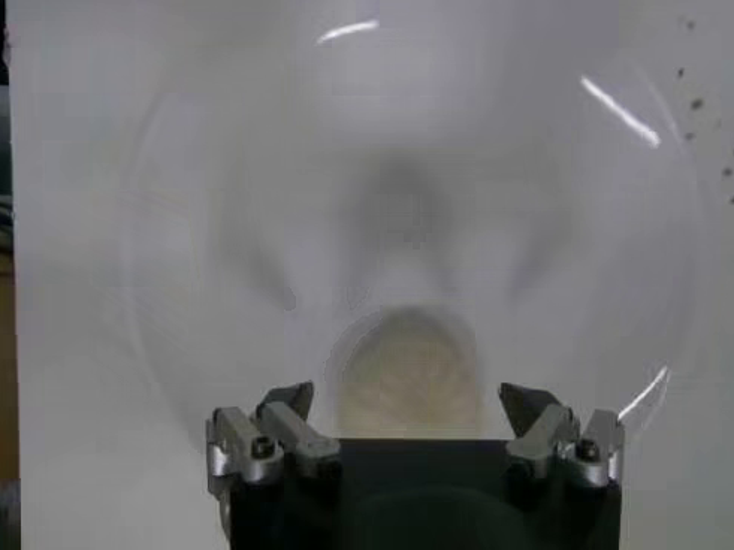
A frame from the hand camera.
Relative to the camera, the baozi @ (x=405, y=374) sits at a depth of 28.6 cm.
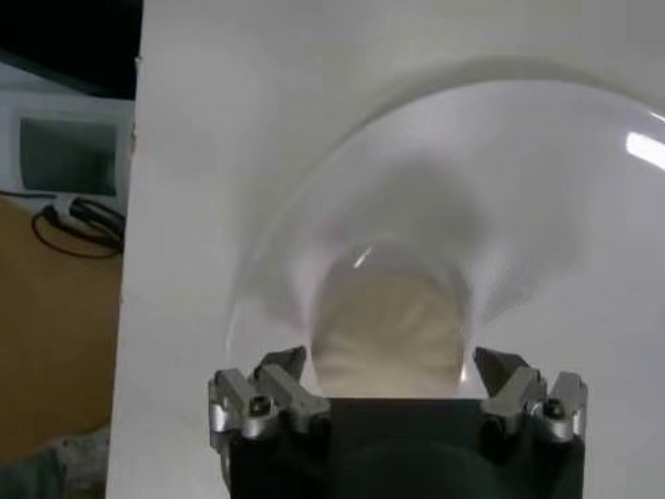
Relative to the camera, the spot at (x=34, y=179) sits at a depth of 84.3 cm.
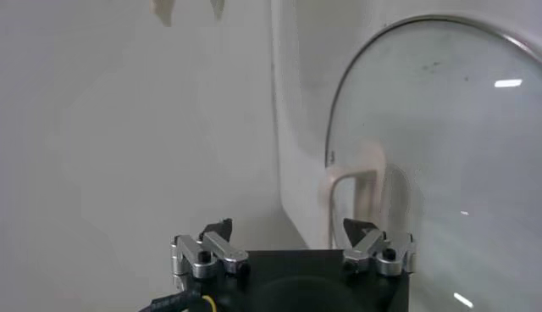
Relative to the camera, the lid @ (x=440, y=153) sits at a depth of 19.8 cm.
